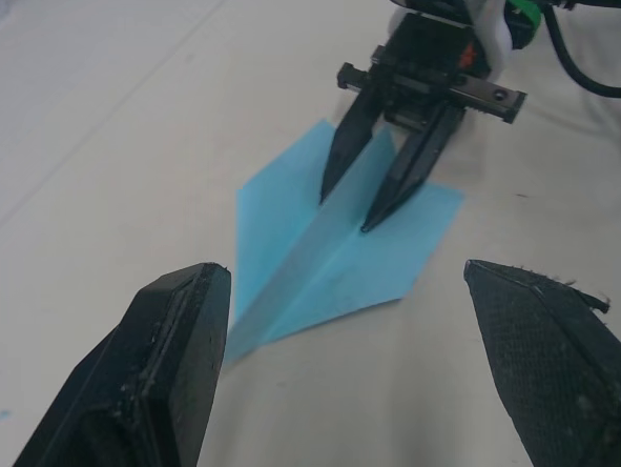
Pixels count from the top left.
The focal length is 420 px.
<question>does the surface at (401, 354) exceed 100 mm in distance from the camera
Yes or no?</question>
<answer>Yes.</answer>
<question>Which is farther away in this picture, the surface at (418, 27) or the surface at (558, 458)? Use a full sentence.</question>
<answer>Given the surface at (418, 27) and the surface at (558, 458), the farther one from the lens is the surface at (418, 27).</answer>
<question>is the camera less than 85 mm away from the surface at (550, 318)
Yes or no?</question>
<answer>Yes.</answer>
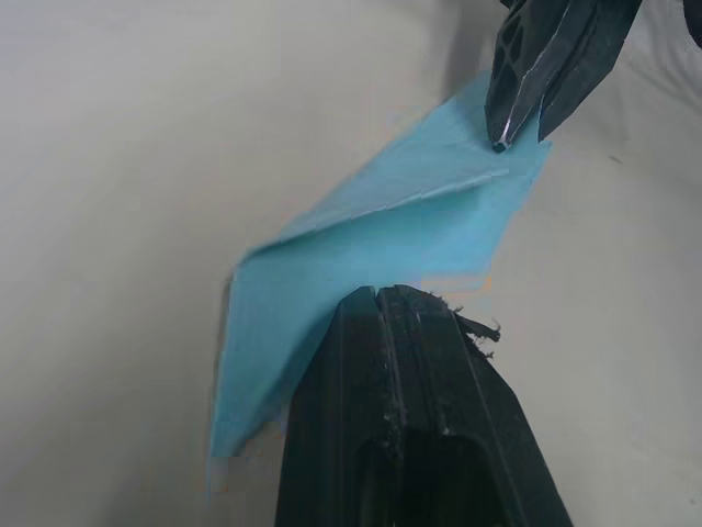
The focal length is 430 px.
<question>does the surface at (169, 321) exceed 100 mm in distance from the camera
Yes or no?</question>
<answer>No.</answer>
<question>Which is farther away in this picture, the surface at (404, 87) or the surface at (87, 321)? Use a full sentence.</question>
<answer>Given the surface at (404, 87) and the surface at (87, 321), the farther one from the lens is the surface at (404, 87).</answer>
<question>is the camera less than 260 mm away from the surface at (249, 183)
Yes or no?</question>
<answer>Yes.</answer>
